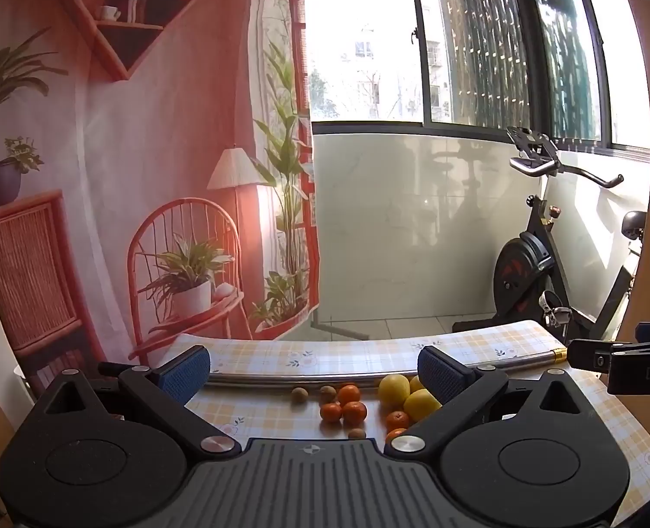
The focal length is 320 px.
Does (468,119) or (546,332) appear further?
(468,119)

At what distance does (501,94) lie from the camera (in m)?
1.537

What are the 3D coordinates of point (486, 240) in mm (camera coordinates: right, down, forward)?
(882, -132, 1618)

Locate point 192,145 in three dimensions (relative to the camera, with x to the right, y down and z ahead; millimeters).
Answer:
(-357, -327, 790)

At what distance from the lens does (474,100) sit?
1565 millimetres

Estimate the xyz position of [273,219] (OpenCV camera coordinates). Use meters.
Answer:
(-0.186, -0.160, 1.158)

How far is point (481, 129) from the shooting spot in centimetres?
148.2

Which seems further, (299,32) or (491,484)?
(299,32)

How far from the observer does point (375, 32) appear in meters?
1.369

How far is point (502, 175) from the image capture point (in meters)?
1.509

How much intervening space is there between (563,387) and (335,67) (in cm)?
172.0

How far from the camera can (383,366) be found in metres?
0.611

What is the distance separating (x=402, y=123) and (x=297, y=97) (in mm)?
619

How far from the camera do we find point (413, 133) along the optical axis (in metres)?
1.465

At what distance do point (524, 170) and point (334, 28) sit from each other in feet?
3.842

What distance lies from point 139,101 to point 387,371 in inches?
32.57

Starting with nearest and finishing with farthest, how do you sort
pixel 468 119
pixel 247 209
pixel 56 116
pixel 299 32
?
pixel 56 116, pixel 247 209, pixel 299 32, pixel 468 119

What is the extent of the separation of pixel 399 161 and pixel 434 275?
63.0 centimetres

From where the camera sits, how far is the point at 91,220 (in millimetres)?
568

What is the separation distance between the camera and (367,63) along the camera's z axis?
1433mm

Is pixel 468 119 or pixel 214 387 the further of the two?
pixel 468 119

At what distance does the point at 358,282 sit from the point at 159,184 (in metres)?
1.146

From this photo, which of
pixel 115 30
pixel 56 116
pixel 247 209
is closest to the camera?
pixel 56 116
